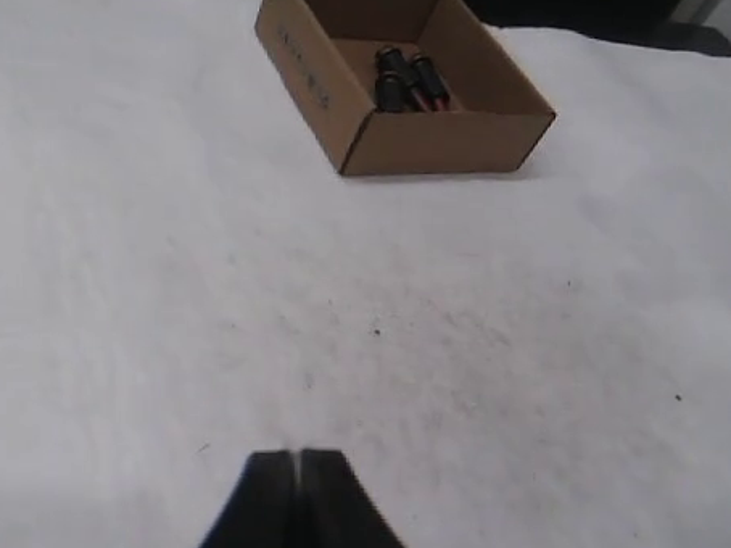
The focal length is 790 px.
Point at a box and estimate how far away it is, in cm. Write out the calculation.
Location: (443, 145)
Opposite edges: (272, 62), (547, 103)
Apparent span = sqrt((547 - 272)^2 + (103 - 62)^2) = 278 px
Physical span ≈ 18.2 cm
Depth = focal length * physical span / apparent span = 790 * 18.2 / 278 = 51.7 cm
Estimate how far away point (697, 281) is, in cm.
51.9
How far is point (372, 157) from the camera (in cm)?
47.1
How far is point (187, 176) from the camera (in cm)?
42.8
